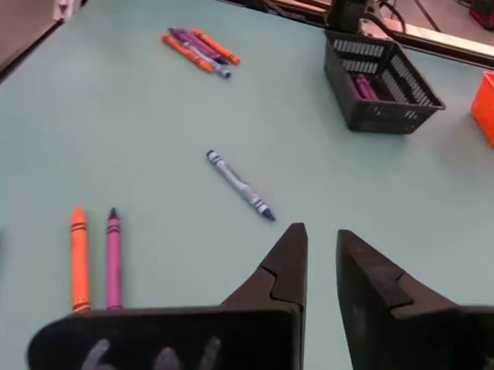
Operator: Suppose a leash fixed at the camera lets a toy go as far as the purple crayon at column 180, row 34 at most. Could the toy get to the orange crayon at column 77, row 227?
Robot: Yes.
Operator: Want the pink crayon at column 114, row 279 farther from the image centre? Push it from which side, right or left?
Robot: Right.
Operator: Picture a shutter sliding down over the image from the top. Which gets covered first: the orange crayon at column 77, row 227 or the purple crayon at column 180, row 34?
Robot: The purple crayon.
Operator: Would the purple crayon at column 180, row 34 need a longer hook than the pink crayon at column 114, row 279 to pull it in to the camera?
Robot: Yes.
